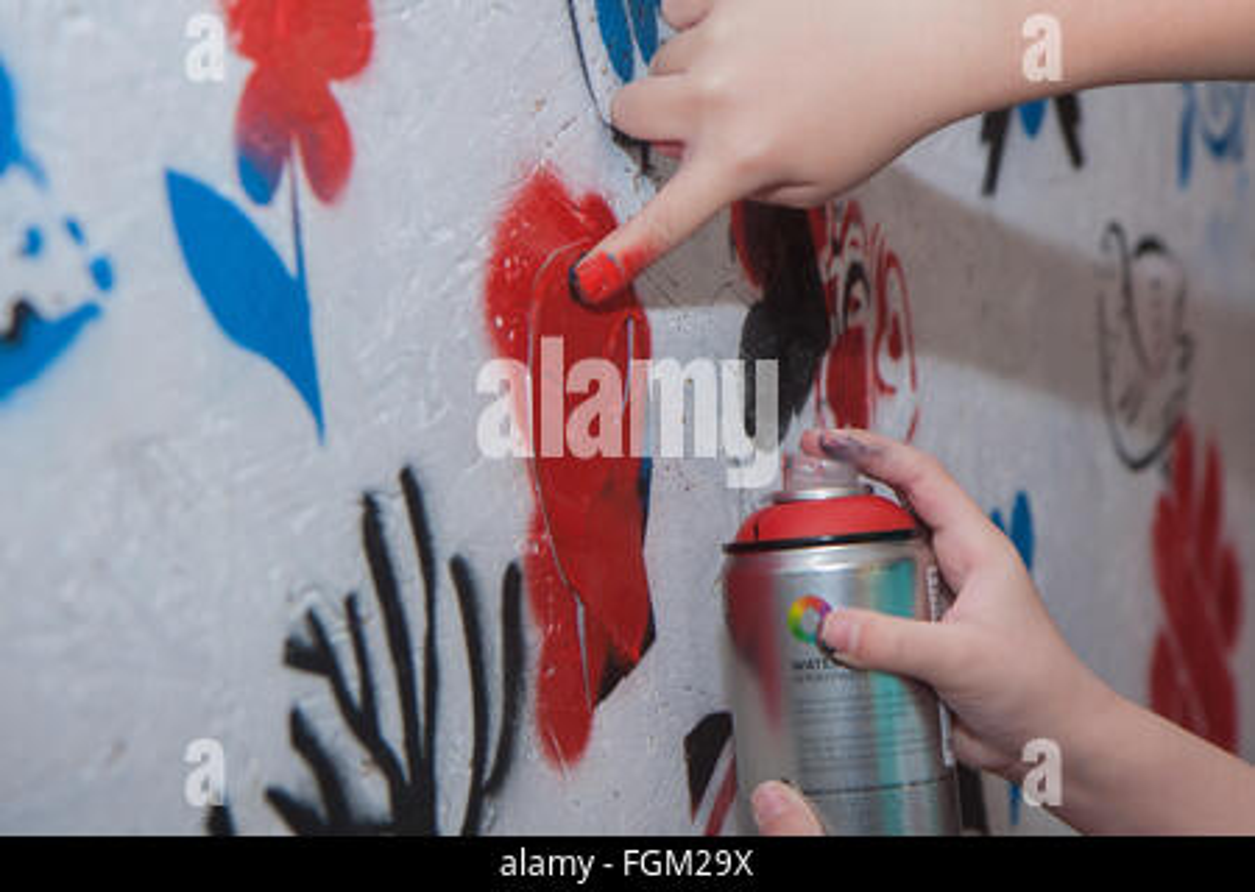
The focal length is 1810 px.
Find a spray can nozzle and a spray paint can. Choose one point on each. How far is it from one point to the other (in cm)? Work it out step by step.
Spray can nozzle: pixel (818, 478), depth ≈ 55.2 cm
Spray paint can: pixel (807, 687), depth ≈ 53.0 cm
Gap in the image plane ≈ 6.1 cm
Depth gap = 55.2 − 53.0 = 2.2 cm
Distance = √(gap in the image plane² + depth gap²) = √(6.1² + 2.2²) = 6.5 cm
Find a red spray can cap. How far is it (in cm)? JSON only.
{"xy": [821, 511], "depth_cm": 54.1}
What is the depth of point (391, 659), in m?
0.516
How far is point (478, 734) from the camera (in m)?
0.537
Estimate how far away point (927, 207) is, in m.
0.720
